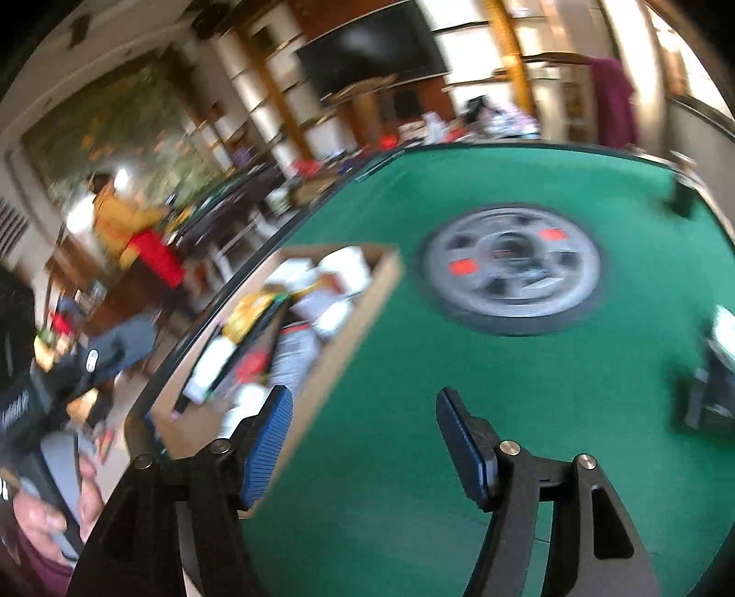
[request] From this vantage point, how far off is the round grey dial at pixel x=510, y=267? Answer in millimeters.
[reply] Estimated at 254mm.
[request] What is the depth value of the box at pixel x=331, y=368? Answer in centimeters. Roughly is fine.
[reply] 24cm or so.
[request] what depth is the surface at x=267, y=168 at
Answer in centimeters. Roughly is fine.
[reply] The surface at x=267, y=168 sits about 163cm away.
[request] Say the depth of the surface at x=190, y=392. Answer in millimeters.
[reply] Maybe 264mm.
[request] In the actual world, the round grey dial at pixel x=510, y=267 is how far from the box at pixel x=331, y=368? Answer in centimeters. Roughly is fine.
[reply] Somewhere around 20cm.
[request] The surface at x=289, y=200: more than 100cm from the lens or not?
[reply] Yes
